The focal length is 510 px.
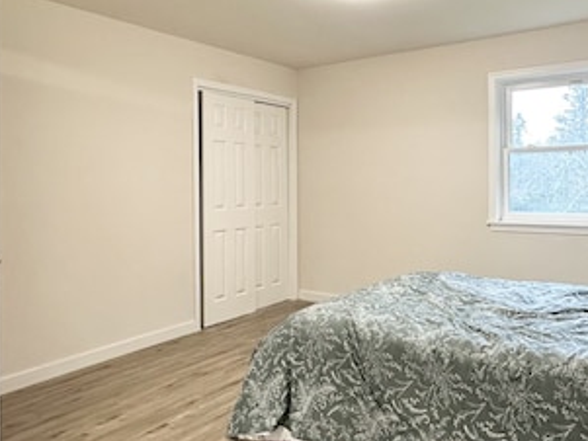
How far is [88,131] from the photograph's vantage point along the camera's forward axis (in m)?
3.65

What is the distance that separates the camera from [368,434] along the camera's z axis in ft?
6.90

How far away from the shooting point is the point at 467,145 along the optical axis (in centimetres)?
403

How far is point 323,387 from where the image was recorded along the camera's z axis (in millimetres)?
2238

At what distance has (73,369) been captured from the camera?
11.9 feet

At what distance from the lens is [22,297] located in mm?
3390

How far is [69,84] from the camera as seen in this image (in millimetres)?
3522

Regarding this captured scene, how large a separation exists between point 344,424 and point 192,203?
2582 millimetres

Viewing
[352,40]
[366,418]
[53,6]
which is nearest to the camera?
[366,418]

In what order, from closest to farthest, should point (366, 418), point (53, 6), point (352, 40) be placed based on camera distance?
point (366, 418) < point (53, 6) < point (352, 40)

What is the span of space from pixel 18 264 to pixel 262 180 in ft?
7.21

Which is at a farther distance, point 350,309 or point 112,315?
point 112,315

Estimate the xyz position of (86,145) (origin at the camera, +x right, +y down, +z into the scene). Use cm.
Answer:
(-136, -53, 365)

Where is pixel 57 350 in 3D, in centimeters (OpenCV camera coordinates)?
(-146, 80, 356)

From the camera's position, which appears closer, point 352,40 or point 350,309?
point 350,309

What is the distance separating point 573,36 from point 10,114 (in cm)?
379

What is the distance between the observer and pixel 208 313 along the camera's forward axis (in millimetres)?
4519

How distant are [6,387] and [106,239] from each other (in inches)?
40.6

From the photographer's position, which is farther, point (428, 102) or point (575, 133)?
point (428, 102)

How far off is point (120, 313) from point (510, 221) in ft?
9.79

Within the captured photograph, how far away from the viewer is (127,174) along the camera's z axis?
390 cm

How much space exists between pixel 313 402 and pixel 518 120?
2792 mm

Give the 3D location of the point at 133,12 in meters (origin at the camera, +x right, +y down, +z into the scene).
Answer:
(-1.06, -1.43, 3.55)
